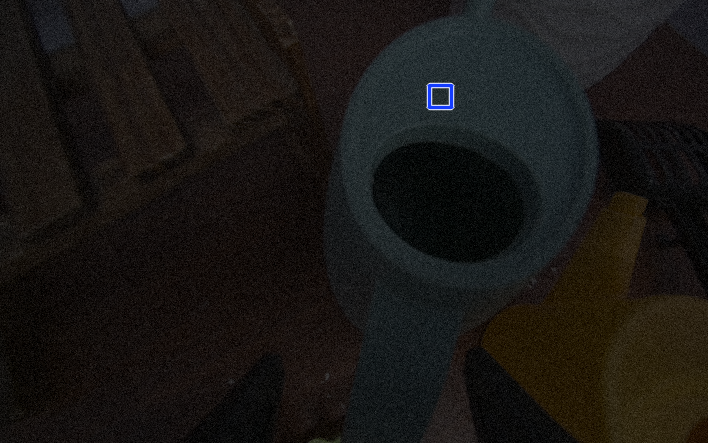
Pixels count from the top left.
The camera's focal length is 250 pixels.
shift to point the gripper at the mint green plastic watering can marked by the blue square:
0.026 m to the right, 0.086 m up
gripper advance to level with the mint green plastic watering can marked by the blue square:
0.032 m
